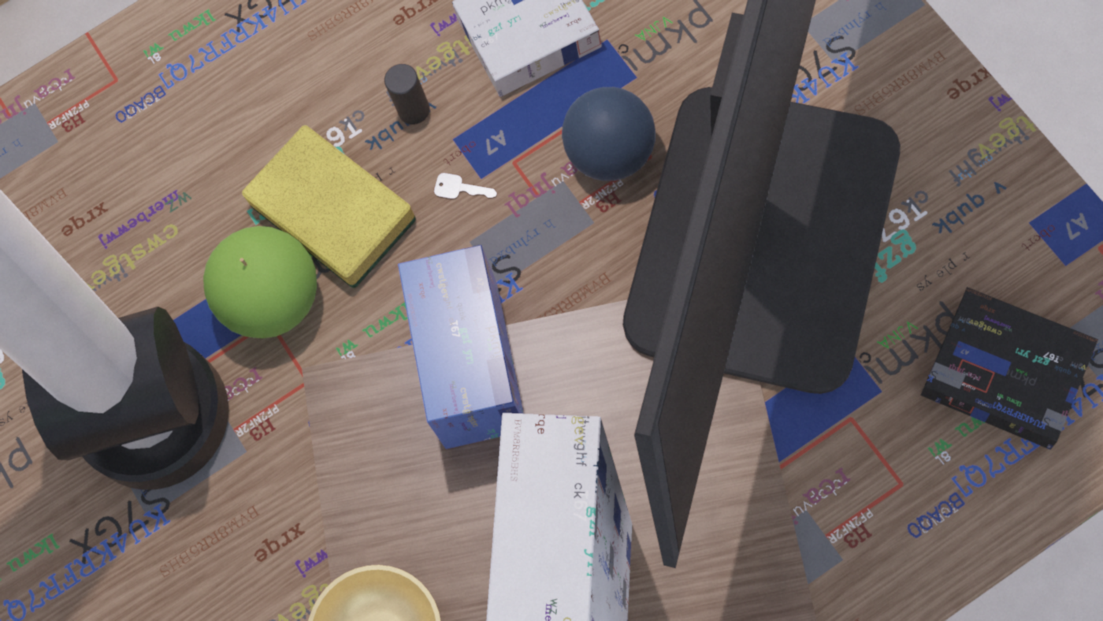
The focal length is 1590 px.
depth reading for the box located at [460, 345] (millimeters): 1103
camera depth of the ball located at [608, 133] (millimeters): 1158
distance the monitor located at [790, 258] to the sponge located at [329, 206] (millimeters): 348
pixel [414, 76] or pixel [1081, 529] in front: pixel [414, 76]
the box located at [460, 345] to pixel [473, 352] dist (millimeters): 10
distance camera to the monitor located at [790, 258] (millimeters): 1170
